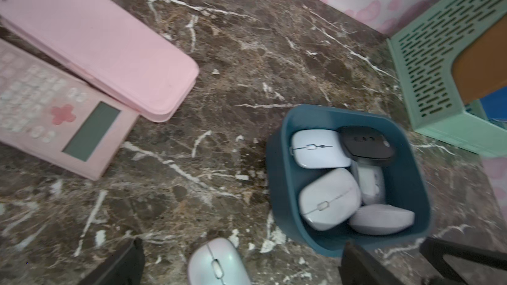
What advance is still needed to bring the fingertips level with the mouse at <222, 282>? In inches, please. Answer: 2.2 in.
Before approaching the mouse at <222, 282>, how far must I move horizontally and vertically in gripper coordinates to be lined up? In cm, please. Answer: Left 1.8 cm, down 12.4 cm.
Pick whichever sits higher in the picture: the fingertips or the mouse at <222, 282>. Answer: The fingertips.
